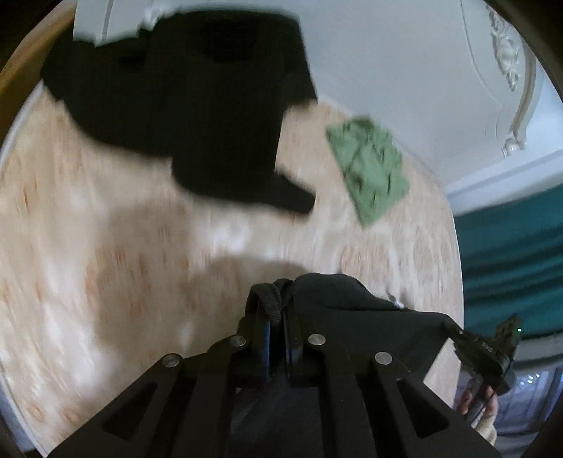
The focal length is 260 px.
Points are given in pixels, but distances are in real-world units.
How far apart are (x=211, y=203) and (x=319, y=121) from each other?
8.94 inches

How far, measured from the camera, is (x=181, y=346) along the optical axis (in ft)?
0.670

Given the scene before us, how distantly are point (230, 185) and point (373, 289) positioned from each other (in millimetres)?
235

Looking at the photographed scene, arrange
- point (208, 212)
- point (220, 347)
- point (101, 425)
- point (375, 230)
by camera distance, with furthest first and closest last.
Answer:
point (375, 230) → point (208, 212) → point (220, 347) → point (101, 425)

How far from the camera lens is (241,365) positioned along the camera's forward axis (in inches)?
2.89

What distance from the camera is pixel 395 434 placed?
0.141ft

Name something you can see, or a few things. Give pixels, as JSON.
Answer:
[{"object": "bench", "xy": [106, 264]}]

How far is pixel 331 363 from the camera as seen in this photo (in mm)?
68

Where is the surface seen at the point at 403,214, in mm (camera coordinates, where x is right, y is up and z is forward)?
(222, 48, 434)

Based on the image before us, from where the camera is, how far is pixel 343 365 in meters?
0.067

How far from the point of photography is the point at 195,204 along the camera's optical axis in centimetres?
24.3

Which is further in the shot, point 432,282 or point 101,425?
point 432,282

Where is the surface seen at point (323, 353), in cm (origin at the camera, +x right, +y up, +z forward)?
(1.3, -3.4, 7.4)

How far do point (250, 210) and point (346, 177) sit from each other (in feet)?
0.538

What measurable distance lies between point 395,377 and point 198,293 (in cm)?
19.5

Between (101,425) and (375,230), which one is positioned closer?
(101,425)

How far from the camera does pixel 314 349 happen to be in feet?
0.250

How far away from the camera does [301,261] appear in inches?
11.51
